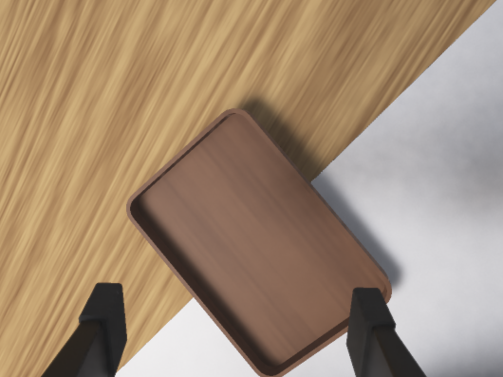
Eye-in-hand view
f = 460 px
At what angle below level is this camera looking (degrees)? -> 77
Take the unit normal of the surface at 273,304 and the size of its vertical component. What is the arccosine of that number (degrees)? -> 0
